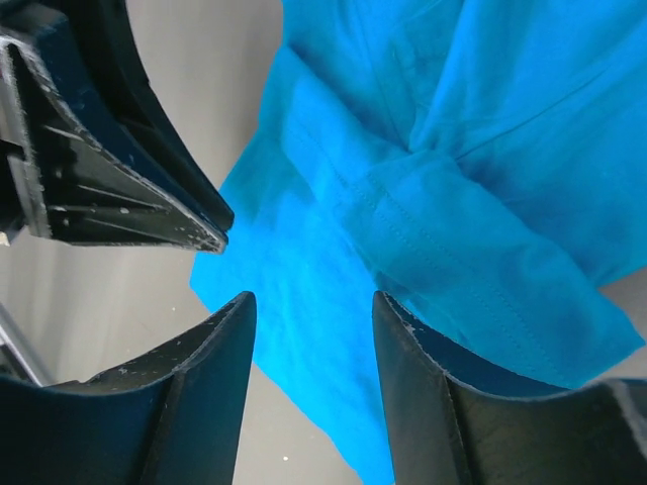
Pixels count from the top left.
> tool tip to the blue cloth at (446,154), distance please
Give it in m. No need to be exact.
0.09 metres.
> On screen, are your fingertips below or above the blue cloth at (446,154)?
Below.
